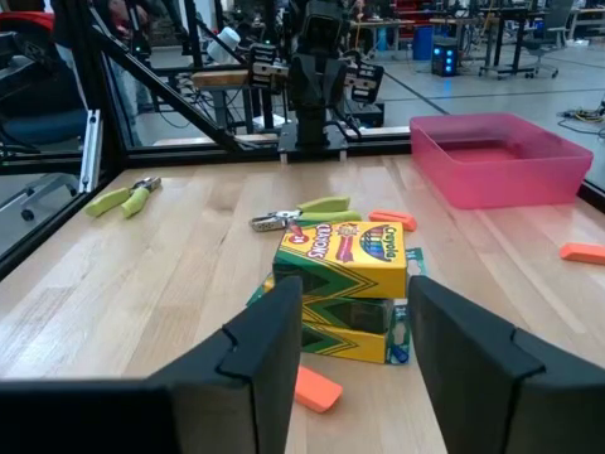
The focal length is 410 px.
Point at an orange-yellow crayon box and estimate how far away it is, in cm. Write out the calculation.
Pixel: (345, 259)
Endpoints: (272, 265), (404, 258)
Apparent size = √((404 − 272)² + (265 − 258)²) = 132 px
Physical size ≈ 9.3 cm
Depth = focal length × physical size / apparent size = 410 × 9.3 / 132 = 28.9 cm
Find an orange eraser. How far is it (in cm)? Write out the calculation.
Pixel: (318, 391)
Endpoints: (306, 406), (322, 376)
Apparent size = √((322 − 306)² + (406 − 376)²) = 34 px
Physical size ≈ 2.2 cm
Depth = focal length × physical size / apparent size = 410 × 2.2 / 34 = 26.5 cm
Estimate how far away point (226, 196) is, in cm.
61.4
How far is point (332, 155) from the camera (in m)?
0.741
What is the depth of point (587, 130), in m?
3.431
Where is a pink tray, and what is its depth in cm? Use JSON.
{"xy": [497, 163], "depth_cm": 50.1}
